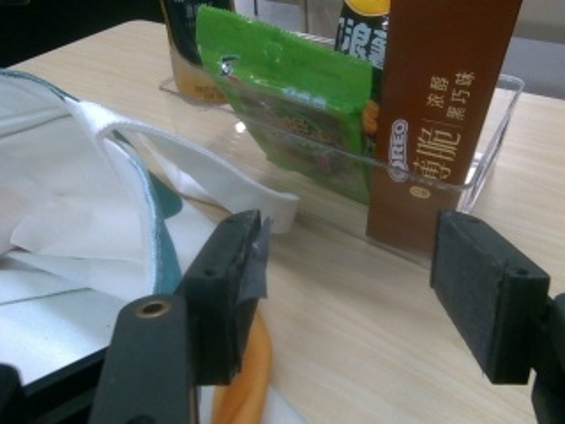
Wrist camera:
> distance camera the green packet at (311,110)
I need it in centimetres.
Roughly 21.1 centimetres.
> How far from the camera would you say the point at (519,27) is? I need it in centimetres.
Roughly 131.0 centimetres.
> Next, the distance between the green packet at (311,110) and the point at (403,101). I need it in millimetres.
Roughly 49 millimetres.
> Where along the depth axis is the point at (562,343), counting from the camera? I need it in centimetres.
Roughly 5.8 centimetres.
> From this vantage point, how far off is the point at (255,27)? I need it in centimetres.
Roughly 20.6 centimetres.
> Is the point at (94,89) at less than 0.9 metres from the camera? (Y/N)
Y.
